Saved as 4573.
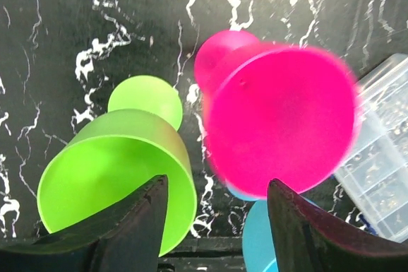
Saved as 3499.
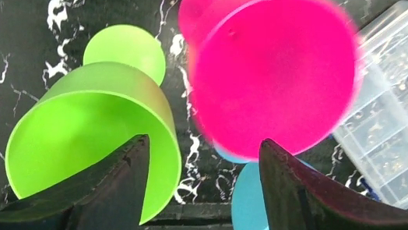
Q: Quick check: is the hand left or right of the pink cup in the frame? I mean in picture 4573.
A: left
